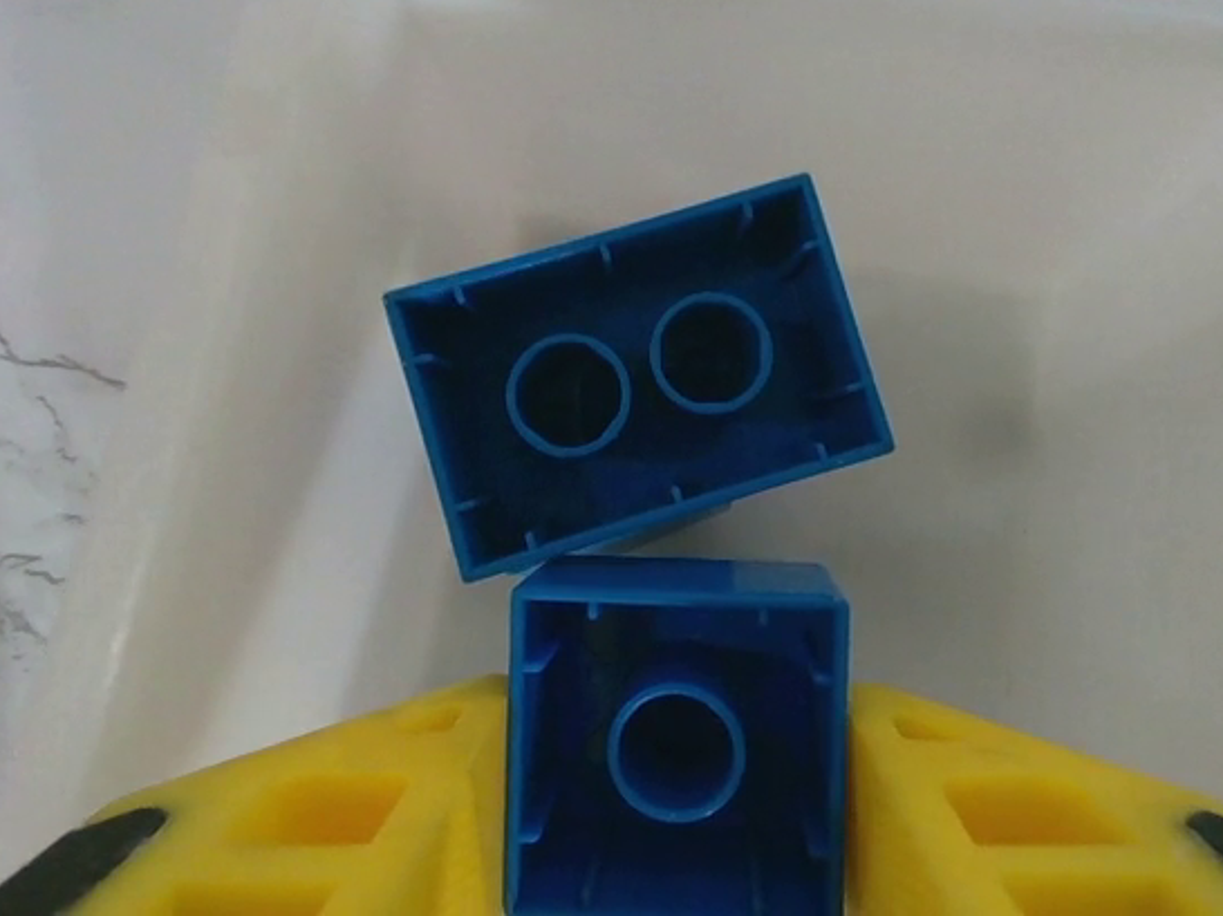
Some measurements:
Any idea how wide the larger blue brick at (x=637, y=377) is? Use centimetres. Just about 3.1 centimetres.
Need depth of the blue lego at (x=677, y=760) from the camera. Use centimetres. 8.9 centimetres, roughly.
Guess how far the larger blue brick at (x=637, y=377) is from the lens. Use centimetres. That's 9.8 centimetres.
